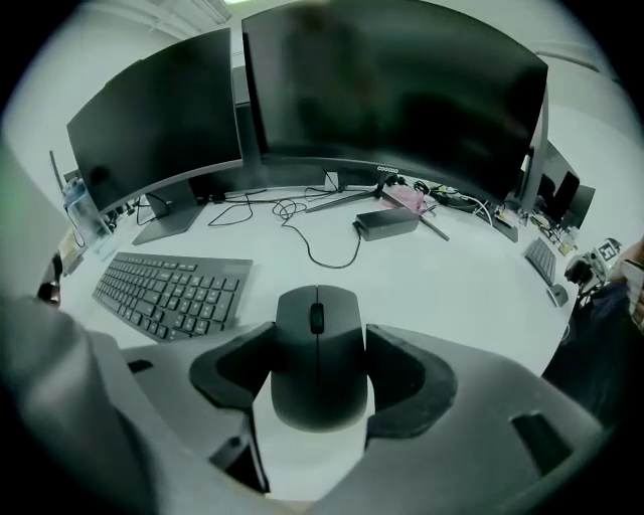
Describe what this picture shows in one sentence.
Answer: A gripper holds a dark computer mouse over a white desk with a keyboard, two large monitors with dark screens and some loose cables.
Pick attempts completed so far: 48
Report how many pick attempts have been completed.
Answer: 48 pick attempts
what is distance of the spot at pixel (382, 155) to the camera
Measure in millimeters.
Answer: 271
When you look at this picture and think about how far things are from the camera, which would you say is nearer, the spot at pixel (440, 324) or the dark grey mouse at (318, 312)?
Answer: dark grey mouse at (318, 312)
How far does the dark grey mouse at (318, 312) sit from the spot at pixel (287, 217)? Measure in millimeters.
Answer: 273
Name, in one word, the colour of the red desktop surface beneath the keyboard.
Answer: White
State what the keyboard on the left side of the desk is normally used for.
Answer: Typing on a computer
For my depth test, please say which of the spot at pixel (195, 271) and the spot at pixel (313, 196) is the farther object.
Answer: spot at pixel (313, 196)
